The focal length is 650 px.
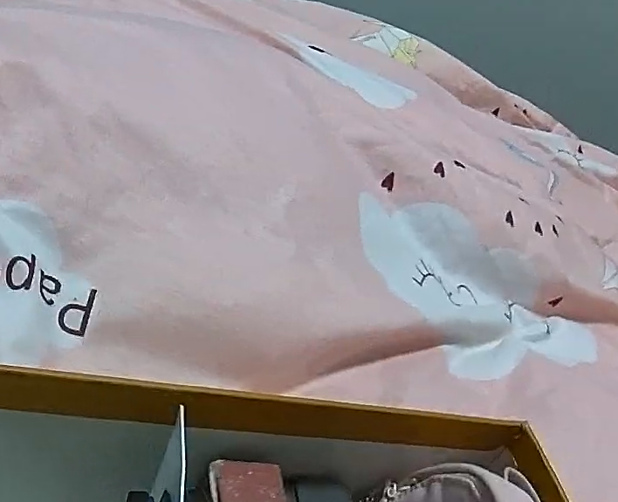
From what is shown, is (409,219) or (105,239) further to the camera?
(409,219)

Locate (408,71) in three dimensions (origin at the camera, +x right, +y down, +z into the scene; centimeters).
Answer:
(13.3, -23.0, 80.9)

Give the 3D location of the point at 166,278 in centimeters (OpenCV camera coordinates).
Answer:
(-7.2, 1.4, 32.5)

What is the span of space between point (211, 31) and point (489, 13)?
5.144ft

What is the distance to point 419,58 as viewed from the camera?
0.906m

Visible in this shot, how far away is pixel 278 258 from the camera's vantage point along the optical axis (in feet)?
1.187

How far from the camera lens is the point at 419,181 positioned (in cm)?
50.0

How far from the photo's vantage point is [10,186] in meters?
0.306

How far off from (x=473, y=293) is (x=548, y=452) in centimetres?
15.5

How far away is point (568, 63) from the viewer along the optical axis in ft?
6.183

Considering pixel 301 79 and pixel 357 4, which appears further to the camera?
pixel 357 4

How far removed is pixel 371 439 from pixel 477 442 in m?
0.051

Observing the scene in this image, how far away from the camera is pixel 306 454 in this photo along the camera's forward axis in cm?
21.3

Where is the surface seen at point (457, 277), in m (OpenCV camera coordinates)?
(0.112, 0.017, 0.482)

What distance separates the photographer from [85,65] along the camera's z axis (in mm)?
361

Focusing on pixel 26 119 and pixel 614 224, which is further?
pixel 614 224

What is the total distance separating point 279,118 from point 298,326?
0.499 ft

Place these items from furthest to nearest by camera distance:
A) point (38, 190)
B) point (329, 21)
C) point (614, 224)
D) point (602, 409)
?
1. point (329, 21)
2. point (614, 224)
3. point (602, 409)
4. point (38, 190)

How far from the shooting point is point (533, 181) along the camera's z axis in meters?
0.703

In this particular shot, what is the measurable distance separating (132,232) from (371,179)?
0.689ft

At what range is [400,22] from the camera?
5.960ft

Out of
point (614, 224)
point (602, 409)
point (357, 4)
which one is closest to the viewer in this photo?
point (602, 409)

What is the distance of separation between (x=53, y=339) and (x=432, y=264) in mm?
284
